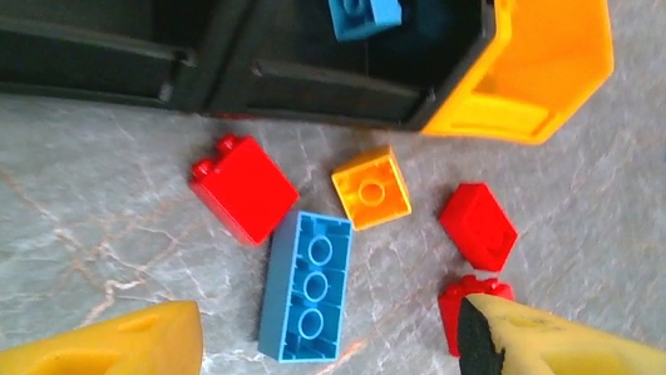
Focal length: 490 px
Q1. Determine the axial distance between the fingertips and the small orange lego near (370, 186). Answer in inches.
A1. The fingertips would come level with the small orange lego near (370, 186) after a forward move of 5.9 in.

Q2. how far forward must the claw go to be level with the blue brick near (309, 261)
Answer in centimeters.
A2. Measured along the approach axis, the fingertips are short of the blue brick near (309, 261) by 10.7 cm.

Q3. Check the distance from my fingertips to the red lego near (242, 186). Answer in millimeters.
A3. The gap from the gripper tips to the red lego near (242, 186) is around 124 mm.

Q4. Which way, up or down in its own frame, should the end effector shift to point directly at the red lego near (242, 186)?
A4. For pointing at the red lego near (242, 186), the required vertical shift in the tool frame is down.

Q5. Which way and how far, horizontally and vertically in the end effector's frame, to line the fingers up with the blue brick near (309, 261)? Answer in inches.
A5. The sideways and vertical offset from the gripper's axis to the blue brick near (309, 261) is 0.3 in left and 2.9 in down.

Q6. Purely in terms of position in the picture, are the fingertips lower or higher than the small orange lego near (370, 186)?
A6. In the picture, the fingertips appear lower than the small orange lego near (370, 186).

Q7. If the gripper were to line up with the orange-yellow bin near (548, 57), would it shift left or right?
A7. Aligning the TCP with the orange-yellow bin near (548, 57) requires a shift to the right.

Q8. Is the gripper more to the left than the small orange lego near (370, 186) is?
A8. yes

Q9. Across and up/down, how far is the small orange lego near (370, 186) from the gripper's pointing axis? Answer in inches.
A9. The sideways and vertical offset from the gripper's axis to the small orange lego near (370, 186) is 0.9 in right and 2.3 in down.

